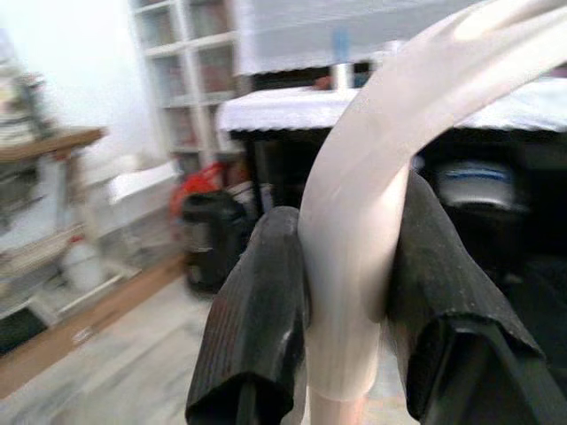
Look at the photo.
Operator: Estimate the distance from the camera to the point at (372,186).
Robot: 6.3 centimetres
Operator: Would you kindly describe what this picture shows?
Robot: Two dark gripper fingers hold a pale, curved, smooth object in the foreground, with a blurry, cluttered room with shelves and a cloth-covered table behind it.
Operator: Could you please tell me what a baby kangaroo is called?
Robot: A baby kangaroo is called a joey.
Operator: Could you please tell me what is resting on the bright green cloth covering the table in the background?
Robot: The cloth on that table is actually white rather than green, and there are a few items on it, including something blue and white.
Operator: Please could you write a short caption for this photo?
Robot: A gripper holds a pale, curved object in a cluttered room.
